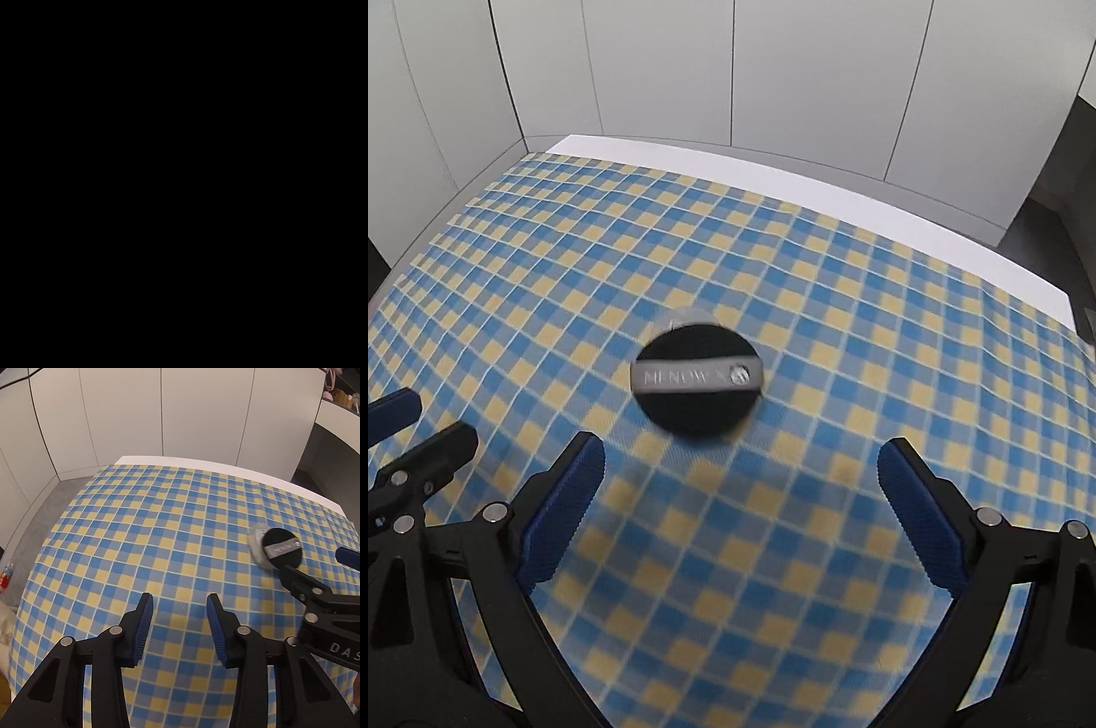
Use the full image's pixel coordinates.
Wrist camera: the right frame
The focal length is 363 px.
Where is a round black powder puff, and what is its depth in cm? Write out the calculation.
Pixel: (699, 378)
Edges: (654, 422), (741, 335)
Span in the image = √((741 - 654)² + (422 - 335)²) = 123 px
Real span ≈ 5.2 cm
Distance from the camera = focal length × real span / span in the image = 363 × 5.2 / 123 = 15.3 cm
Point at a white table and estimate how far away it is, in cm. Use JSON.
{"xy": [854, 203], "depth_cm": 26.4}
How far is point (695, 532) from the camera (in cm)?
14.0
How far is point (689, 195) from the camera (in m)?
0.26
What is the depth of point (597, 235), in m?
0.24
